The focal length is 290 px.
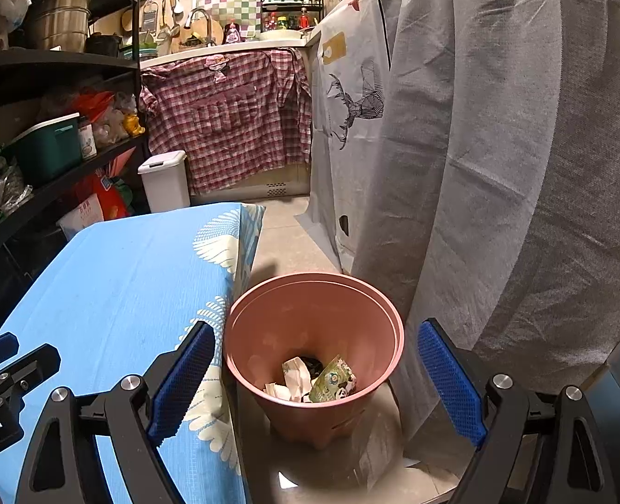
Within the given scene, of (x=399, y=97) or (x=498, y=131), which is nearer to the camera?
(x=498, y=131)

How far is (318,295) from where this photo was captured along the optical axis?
490mm

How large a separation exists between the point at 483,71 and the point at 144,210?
1.423 m

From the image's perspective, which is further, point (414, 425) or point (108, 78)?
point (108, 78)

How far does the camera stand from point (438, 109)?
0.314 meters

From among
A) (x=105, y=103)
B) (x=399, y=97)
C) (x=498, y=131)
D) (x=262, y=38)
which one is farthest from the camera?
(x=262, y=38)

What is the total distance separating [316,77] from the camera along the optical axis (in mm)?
976

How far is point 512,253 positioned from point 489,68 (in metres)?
0.189

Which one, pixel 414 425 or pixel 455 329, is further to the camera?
pixel 414 425

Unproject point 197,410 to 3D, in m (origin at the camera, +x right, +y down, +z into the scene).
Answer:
(-0.110, 0.155, 0.231)

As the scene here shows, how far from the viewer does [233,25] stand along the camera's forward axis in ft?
4.412

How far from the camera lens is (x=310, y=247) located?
1.085 metres

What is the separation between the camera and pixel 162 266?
447 mm

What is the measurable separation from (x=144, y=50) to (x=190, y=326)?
5.767 ft

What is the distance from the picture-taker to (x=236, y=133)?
1236mm

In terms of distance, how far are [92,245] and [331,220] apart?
0.758 m

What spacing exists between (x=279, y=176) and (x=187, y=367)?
56.37 inches

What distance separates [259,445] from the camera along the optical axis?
46.6cm

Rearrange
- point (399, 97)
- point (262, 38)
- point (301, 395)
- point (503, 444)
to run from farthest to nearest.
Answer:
point (262, 38)
point (301, 395)
point (399, 97)
point (503, 444)

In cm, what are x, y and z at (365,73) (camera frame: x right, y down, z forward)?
(10.5, -34.1, 46.1)

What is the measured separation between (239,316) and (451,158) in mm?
369

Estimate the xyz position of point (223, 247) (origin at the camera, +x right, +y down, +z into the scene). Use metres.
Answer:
(-0.154, -0.007, 0.488)

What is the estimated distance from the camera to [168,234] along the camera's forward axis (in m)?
0.544
